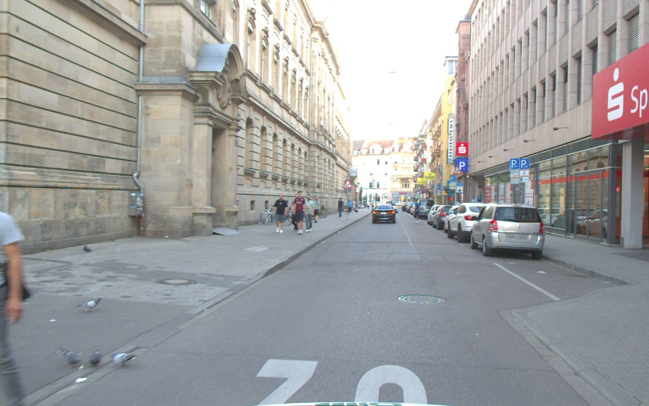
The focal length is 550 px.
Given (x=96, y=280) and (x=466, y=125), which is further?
(x=466, y=125)

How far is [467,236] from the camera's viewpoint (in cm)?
2279

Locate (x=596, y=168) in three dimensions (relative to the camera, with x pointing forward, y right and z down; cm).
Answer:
(2071, 1011, -113)

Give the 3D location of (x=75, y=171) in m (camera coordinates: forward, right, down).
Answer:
(14.90, -6.94, -0.73)

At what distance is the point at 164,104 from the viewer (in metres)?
18.4

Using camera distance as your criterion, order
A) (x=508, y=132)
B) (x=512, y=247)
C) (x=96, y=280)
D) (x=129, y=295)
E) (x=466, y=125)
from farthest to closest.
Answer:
1. (x=466, y=125)
2. (x=508, y=132)
3. (x=512, y=247)
4. (x=96, y=280)
5. (x=129, y=295)

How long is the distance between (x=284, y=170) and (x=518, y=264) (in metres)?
27.9

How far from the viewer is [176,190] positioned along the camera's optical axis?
1836 centimetres

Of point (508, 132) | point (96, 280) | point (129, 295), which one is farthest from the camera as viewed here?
point (508, 132)

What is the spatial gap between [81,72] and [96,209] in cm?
366

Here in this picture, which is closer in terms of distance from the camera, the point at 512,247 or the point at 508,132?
the point at 512,247

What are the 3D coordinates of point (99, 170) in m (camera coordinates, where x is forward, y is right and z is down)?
(16.12, -6.81, -0.83)

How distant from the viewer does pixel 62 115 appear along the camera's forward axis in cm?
1436

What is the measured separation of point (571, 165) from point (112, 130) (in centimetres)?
1836

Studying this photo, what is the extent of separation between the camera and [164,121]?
18.4 m

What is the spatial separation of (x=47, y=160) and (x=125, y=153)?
4.07 m

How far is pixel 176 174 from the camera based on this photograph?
18362 mm

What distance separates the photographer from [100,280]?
10.1 meters

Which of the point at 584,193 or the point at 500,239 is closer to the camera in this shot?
the point at 500,239

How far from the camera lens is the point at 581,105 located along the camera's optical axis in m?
22.2

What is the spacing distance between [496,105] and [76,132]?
31960 millimetres

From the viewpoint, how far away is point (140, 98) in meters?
18.5

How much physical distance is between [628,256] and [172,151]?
565 inches
